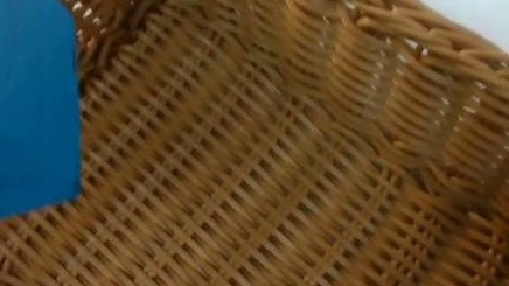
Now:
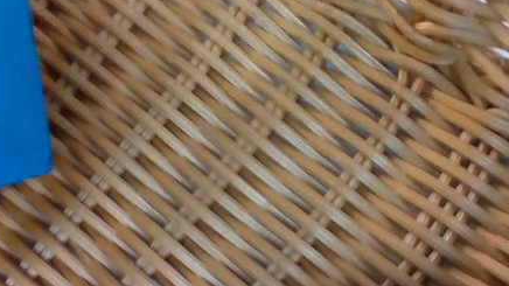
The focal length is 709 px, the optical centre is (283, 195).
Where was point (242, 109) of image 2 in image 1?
[281, 187]
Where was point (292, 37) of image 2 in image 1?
[315, 144]
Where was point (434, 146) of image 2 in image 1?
[403, 218]
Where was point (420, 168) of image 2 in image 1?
[393, 231]
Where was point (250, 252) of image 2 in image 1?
[283, 280]
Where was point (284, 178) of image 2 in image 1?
[307, 233]
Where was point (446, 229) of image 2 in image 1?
[408, 270]
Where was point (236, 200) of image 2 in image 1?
[275, 246]
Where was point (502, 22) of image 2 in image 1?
[444, 147]
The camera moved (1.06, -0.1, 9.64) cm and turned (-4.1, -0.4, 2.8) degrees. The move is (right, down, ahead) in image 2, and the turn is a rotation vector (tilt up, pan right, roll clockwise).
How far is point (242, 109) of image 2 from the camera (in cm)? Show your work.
Match in image 1: (281, 187)
Lens distortion: small
Corrected for the turn = (281, 187) rotated by (4.1, 0.4, -2.8) degrees = (284, 136)
Disparity in x = 284 - 242 = 42 px
Pixels from centre = 284 - 283 = 1 px
Depth = (focal length * move right - pixels from centre * move ahead) / disparity = (709 * 1.06 - 1 * 9.64) / 42 = (751.54 - 9.64) / 42 = 741.9 / 42 = 17.7 cm
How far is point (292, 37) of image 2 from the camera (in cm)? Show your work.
Match in image 1: (315, 144)
Lens distortion: small
Corrected for the turn = (315, 144) rotated by (4.1, 0.4, -2.8) degrees = (316, 91)
Disparity in y = 91 - 37 = 54 px
Pixels from centre = 91 - 195 = -104 px
Depth = (focal length * move down - pixels from centre * move ahead) / disparity = (709 * (-0.1) - (-104) * 9.64) / 54 = (-70.9 - (-1002.56)) / 54 = 931.66 / 54 = 17.3 cm
